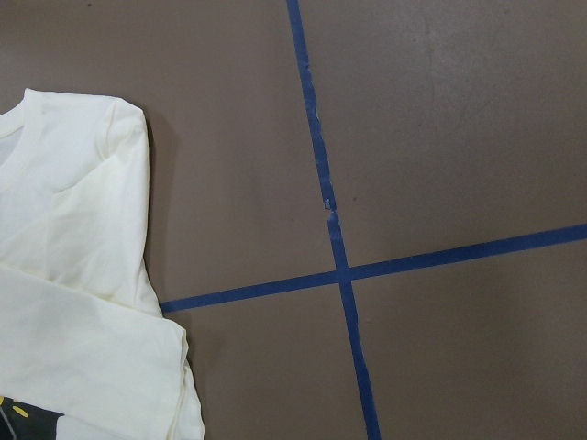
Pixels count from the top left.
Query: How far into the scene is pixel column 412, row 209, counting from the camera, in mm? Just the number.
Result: 321
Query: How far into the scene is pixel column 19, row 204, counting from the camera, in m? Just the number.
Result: 0.456
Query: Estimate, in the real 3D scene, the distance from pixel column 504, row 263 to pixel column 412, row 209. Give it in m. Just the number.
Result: 0.074
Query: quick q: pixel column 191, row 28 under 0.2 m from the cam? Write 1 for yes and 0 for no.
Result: 0
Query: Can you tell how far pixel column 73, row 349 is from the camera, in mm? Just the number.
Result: 414
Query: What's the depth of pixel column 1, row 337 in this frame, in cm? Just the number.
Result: 44.9
